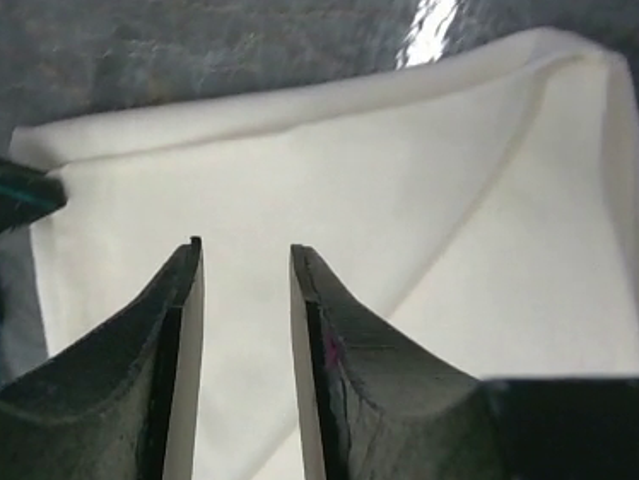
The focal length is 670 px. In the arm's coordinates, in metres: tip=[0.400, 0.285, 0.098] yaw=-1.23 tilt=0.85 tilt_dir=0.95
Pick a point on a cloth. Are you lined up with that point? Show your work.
Cloth: at (468, 188)
Where the gripper would land if it went straight down: (383, 192)
Error right in the image ≈ 0.026 m
Error up in the image ≈ 0.005 m
Image right, in the arm's axes = (cos(yaw), sin(yaw)) = (cos(-1.23), sin(-1.23)) = (0.334, -0.942)
Image up, in the arm's axes = (-sin(yaw), cos(yaw)) = (0.942, 0.334)
Move = error right × image right + error up × image up = 0.026 × (0.334, -0.942) + 0.005 × (0.942, 0.334) = (0.013, -0.023) m
Goal = tip + move = (0.400, 0.285) + (0.013, -0.023) = (0.413, 0.262) m
Distance to move = √(0.013² + (-0.023)²) = 0.026 m
Lined up (within 0.02 m)? 0.026 ≥ 0.02, so no
